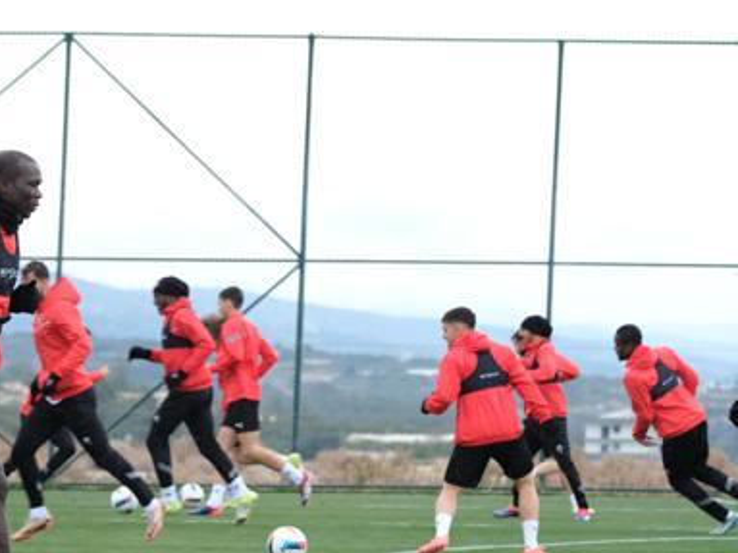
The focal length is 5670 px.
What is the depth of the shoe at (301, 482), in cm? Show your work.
Edge pixels: (291, 452), (306, 505)
Actual size across the line of sight ≈ 44.0 cm
Size in pixels = √((306 - 291)² + (505 - 452)²) = 55 px
Depth = focal length · actual size / size in pixels = 5670 · 44.0 / 55 = 4536.0 cm
